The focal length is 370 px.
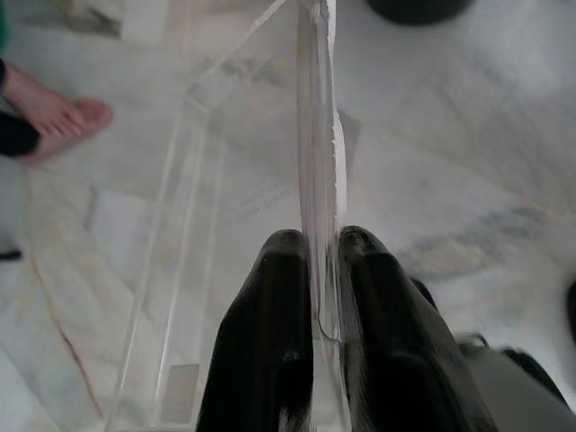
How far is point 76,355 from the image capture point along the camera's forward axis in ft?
2.524

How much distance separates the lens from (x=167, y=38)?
0.811 metres

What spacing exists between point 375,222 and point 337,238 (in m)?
0.545

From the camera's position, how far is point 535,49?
0.618m

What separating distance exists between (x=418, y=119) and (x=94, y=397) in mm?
841

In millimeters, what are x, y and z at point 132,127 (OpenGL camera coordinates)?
(-353, 194, -818)

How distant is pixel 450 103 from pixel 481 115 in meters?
0.056

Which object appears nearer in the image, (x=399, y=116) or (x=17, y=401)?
(x=399, y=116)

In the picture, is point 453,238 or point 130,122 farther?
point 130,122

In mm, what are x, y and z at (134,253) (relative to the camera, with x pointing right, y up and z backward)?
(-322, -83, -756)

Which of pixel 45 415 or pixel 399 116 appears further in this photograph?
pixel 45 415

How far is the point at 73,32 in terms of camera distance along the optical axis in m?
0.874

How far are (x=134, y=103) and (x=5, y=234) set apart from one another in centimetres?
43.5

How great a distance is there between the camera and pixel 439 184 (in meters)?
0.626

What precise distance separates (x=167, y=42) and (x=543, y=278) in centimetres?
86.8

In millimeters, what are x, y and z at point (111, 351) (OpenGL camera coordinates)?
(-368, -285, -747)

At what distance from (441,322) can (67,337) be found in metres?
0.908

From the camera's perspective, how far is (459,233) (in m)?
0.614

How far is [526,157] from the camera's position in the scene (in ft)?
1.984

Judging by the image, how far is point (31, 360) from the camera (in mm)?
796

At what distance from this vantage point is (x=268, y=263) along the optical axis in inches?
3.00
